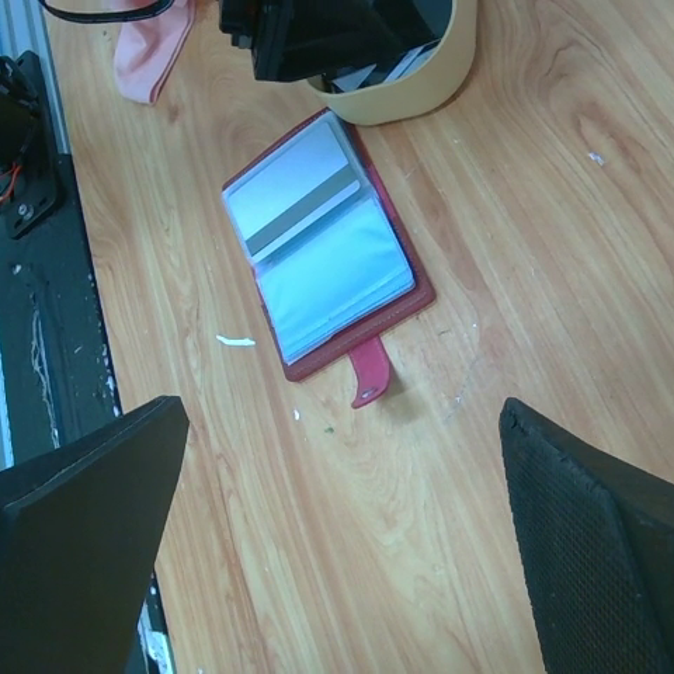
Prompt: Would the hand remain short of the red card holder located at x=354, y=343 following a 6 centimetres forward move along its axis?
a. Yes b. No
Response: a

